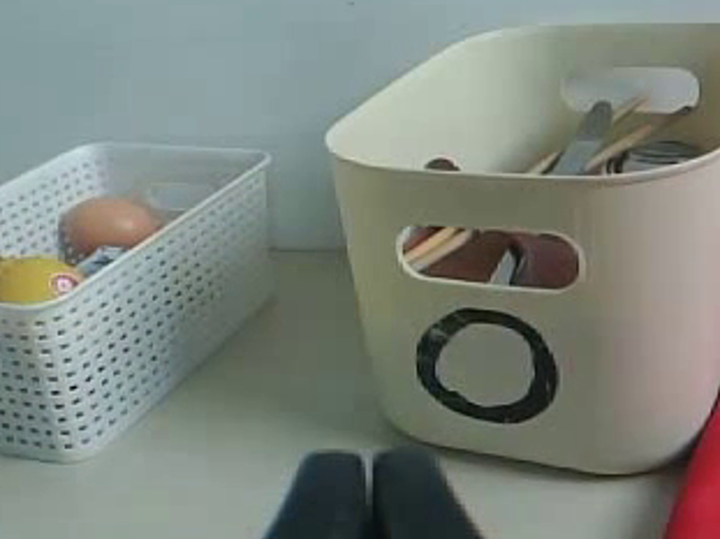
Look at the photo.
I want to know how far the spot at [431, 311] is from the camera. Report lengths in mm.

Close to 488 mm.

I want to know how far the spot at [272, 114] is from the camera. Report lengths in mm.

Close to 737 mm.

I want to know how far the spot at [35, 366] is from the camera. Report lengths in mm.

Close to 534 mm.

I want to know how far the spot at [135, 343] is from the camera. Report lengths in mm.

Close to 581 mm.

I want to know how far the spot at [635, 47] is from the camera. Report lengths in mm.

Close to 636 mm.

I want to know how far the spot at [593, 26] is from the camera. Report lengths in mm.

Close to 643 mm.

